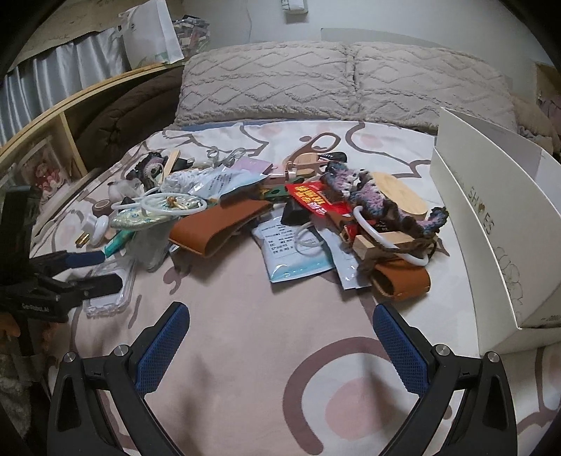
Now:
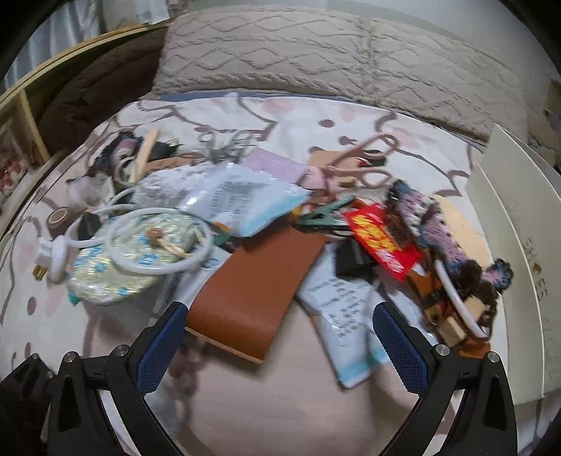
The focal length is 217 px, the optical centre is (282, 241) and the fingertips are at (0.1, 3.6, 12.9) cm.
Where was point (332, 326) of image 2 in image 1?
[270, 247]
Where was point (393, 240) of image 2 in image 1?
[325, 198]
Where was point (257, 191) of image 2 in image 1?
[234, 178]
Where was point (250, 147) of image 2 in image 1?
[241, 158]
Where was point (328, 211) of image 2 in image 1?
[283, 188]
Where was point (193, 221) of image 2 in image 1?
[197, 198]
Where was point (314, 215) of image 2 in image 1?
[273, 191]
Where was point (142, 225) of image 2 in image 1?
[164, 200]
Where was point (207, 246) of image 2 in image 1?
[203, 207]
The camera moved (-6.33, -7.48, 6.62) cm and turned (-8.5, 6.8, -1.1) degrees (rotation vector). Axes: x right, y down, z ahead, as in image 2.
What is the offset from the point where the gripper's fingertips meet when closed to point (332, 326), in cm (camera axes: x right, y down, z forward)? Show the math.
In image 1: (270, 247)
Lens distortion: small
Without the rotation = (270, 247) rotated by (8.5, -6.8, 1.1) degrees = (244, 214)
Disparity in y = 214 − 326 = -112 px
Pixels from centre = 214 − 241 = -27 px
Depth = (focal length × move down − pixels from centre × move ahead) / disparity = (217 × (-7.48) − (-27) × 6.62) / (-112) = (-1623.16 − (-178.74)) / (-112) = -1444.42 / (-112) = 12.9 cm
Right of the camera ≈ 3.2 cm
Down from the camera ≈ 5.5 cm
From the fingertips = (right, down, depth) − fingertips = (3.2, 5.5, 12.9) − (0.1, 3.6, 12.9) = (3.1, 1.9, 0.0) cm
Between the fingers? maybe
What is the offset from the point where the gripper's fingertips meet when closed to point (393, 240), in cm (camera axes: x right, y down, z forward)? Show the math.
In image 1: (325, 198)
Lens distortion: too large to triangulate
Depth ≈ 14.6 cm
Right of the camera ≈ 8.3 cm
Down from the camera ≈ 0.0 cm
From the fingertips = (right, down, depth) − fingertips = (8.3, 0.0, 14.6) − (0.1, 3.6, 12.9) = (8.2, -3.6, 1.7) cm
Between the fingers? no
